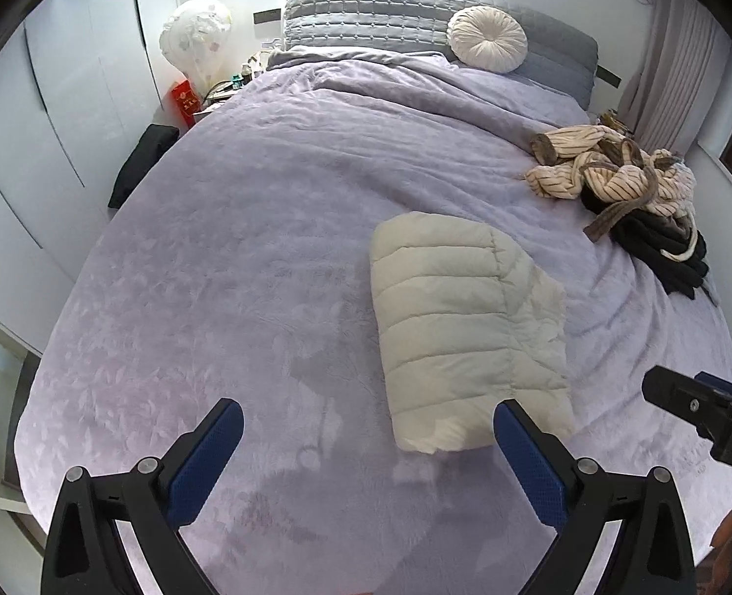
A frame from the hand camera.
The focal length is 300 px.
(1) distance camera the bed at column 217, row 273
Solution: 43.7cm
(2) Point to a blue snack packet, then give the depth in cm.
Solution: can't see any blue snack packet
